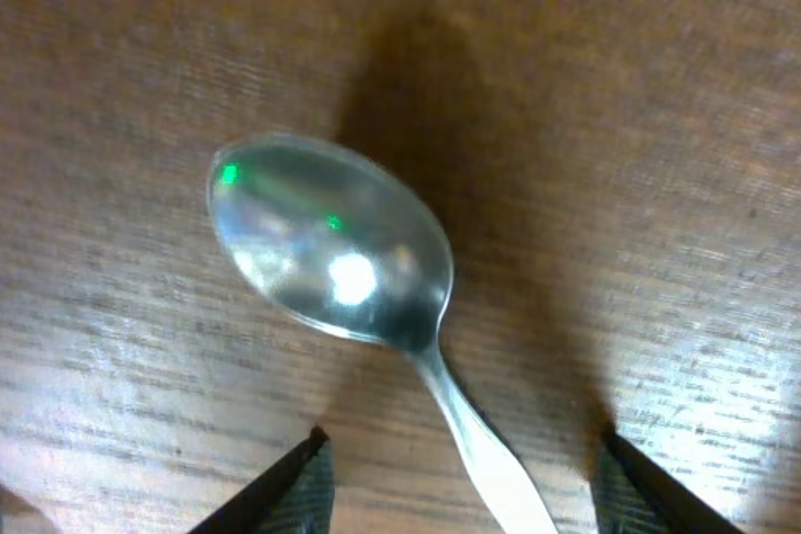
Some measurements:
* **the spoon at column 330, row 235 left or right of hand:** left
